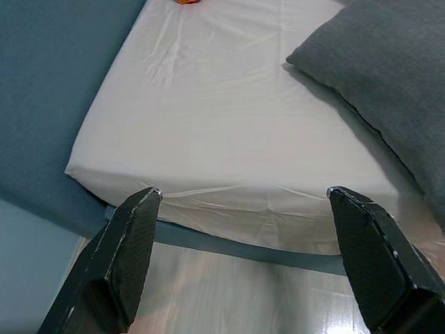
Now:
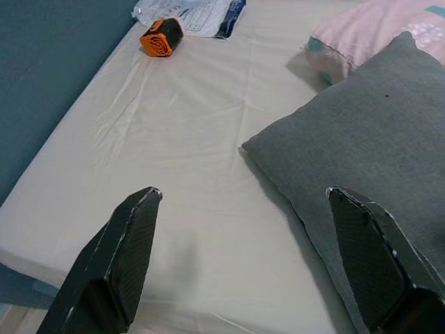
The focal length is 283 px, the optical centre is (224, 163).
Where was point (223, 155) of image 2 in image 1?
[268, 72]
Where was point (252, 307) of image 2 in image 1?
[317, 179]
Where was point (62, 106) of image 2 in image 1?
[109, 53]
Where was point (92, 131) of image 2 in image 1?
[141, 71]
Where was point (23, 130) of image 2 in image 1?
[84, 72]
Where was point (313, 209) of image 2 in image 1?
[366, 84]
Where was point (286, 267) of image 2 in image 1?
[343, 146]
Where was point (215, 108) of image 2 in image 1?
[253, 37]
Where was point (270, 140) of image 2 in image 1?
[316, 42]
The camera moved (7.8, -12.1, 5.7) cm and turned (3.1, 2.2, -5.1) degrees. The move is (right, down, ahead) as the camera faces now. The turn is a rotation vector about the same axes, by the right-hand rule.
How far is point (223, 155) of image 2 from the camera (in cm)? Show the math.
Match in image 1: (268, 72)
Lens distortion: small
Without the rotation = (268, 72) rotated by (-3.1, -2.2, 5.1) degrees = (263, 93)
Disparity in y = 93 - 155 = -62 px
Pixels from centre = 93 - 163 = -70 px
Depth = (focal length × move down - pixels from centre × move ahead) / disparity = (283 × (-12.1) - (-70) × 5.7) / (-62) = (-3424.3 - (-399)) / (-62) = -3025.3 / (-62) = 48.8 cm
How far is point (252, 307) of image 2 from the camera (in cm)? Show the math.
Match in image 1: (317, 179)
Lens distortion: small
Without the rotation = (317, 179) rotated by (-3.1, -2.2, 5.1) degrees = (303, 202)
Disparity in y = 202 - 307 = -105 px
Pixels from centre = 202 - 163 = 39 px
Depth = (focal length × move down - pixels from centre × move ahead) / disparity = (283 × (-12.1) - 39 × 5.7) / (-105) = (-3424.3 - 222.3) / (-105) = -3646.6 / (-105) = 34.7 cm
